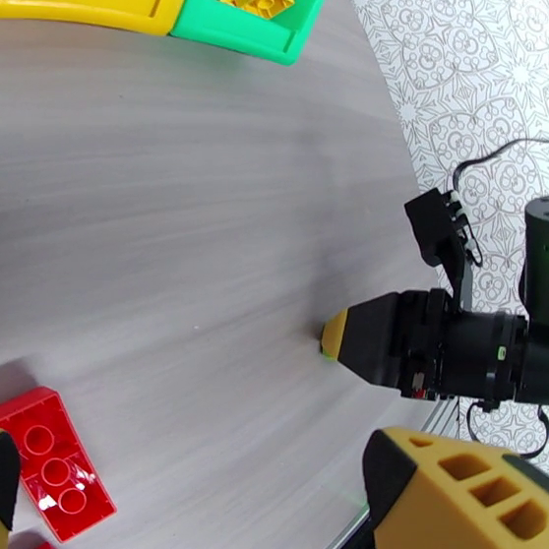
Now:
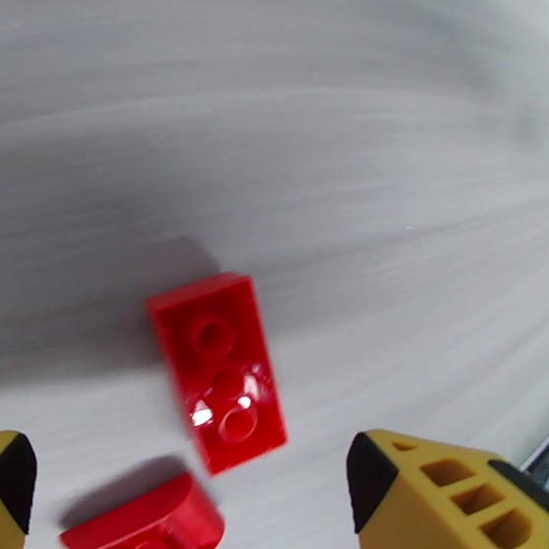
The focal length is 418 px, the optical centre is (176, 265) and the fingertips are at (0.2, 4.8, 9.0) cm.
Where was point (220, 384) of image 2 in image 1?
[50, 472]
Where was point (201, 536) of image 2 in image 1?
out of view
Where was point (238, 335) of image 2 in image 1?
[56, 435]
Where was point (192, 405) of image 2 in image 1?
[34, 491]
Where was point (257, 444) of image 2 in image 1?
[91, 514]
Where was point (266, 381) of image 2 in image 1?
[85, 467]
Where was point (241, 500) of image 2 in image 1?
out of view
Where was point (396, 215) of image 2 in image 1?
[178, 321]
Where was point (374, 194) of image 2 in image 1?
[156, 305]
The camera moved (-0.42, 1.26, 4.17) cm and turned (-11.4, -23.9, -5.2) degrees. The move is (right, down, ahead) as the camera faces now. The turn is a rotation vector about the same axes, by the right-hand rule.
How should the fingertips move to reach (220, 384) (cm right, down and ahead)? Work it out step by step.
Match in image 1: (50, 472)
Lens distortion: too large to triangulate
Depth ≈ 12.5 cm
Right of the camera ≈ 1.4 cm
Down from the camera ≈ 3.7 cm
From the fingertips = (right, down, depth) - fingertips = (1.4, 3.7, 12.5) - (0.2, 4.8, 9.0) = (1.2, -1.1, 3.5) cm
Between the fingers? no
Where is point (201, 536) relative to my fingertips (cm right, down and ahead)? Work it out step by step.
Match in image 1: out of view, so can't triangulate
Depth ≈ 12.9 cm
Right of the camera ≈ 0.9 cm
Down from the camera ≈ 10.1 cm
From the fingertips = (right, down, depth) - fingertips = (0.9, 10.1, 12.9) - (0.2, 4.8, 9.0) = (0.7, 5.3, 3.9) cm
Between the fingers? no
